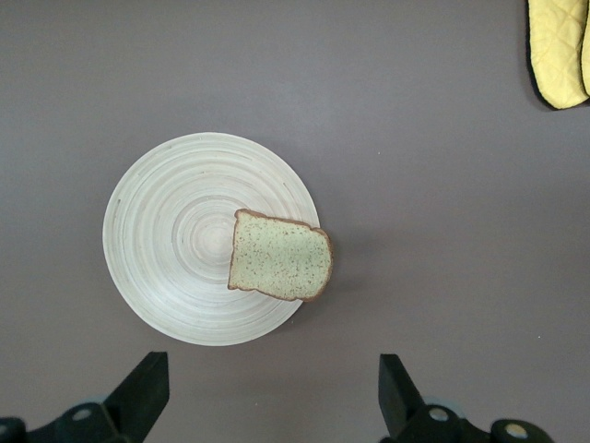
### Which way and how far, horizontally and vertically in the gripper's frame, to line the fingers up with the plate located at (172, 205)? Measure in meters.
The in-plane displacement from the gripper axis to the plate located at (172, 205) amounts to 0.167 meters to the left and 0.061 meters up.

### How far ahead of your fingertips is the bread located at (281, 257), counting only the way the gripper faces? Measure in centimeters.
Close to 32.3 centimeters.

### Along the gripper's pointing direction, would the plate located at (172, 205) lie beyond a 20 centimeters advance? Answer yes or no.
Yes

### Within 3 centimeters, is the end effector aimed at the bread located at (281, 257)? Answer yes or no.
Yes

